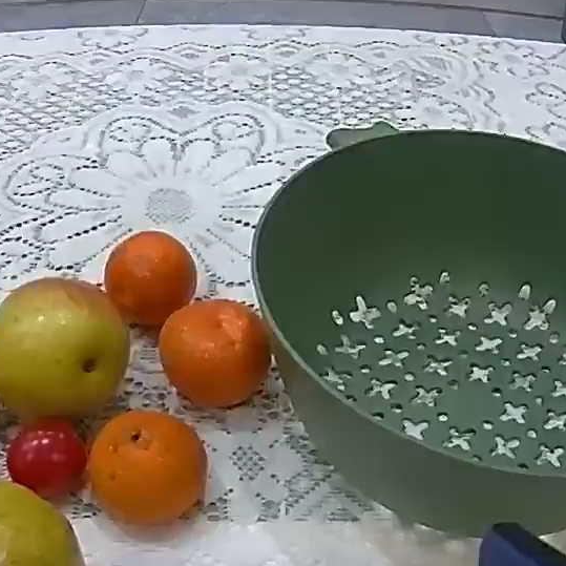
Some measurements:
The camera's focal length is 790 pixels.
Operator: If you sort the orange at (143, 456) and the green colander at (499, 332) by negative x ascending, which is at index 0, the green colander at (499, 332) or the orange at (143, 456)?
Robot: the green colander
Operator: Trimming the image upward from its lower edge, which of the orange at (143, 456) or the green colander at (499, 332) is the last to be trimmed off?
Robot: the green colander
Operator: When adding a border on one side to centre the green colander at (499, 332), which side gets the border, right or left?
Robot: right
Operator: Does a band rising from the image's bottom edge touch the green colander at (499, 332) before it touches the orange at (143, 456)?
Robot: no
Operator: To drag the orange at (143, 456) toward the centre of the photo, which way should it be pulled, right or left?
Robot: right
